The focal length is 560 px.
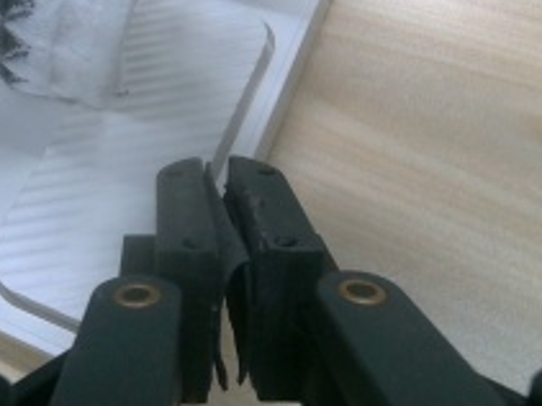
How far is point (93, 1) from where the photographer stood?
3.69 inches

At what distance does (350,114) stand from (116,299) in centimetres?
9.8

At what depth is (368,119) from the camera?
151 mm

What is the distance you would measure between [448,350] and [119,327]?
1.43 inches

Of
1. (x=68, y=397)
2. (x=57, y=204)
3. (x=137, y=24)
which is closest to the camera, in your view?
(x=68, y=397)

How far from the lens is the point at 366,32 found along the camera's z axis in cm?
16.4

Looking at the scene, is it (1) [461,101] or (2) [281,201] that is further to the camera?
(1) [461,101]

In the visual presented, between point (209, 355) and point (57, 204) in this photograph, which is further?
point (57, 204)

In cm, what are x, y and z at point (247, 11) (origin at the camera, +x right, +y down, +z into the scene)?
(-0.6, -4.8, 13.7)

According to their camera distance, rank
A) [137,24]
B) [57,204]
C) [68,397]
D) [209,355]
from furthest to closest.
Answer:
[137,24], [57,204], [209,355], [68,397]

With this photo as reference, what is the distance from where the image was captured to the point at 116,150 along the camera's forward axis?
11.7cm

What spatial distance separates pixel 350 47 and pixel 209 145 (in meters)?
0.067

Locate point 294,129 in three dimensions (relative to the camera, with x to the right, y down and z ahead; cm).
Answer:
(0.5, -1.9, 14.8)

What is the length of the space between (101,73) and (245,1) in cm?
6.1

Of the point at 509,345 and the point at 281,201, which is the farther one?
the point at 509,345

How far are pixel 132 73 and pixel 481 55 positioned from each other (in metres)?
0.095

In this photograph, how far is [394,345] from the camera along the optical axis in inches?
2.58

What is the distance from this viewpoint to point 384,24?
6.51 inches

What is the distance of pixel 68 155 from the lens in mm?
116

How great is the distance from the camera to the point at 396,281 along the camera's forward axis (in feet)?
0.435

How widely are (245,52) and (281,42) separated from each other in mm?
11

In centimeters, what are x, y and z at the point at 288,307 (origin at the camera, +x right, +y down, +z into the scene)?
(0.2, 1.4, 8.0)

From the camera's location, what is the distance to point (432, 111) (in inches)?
6.01
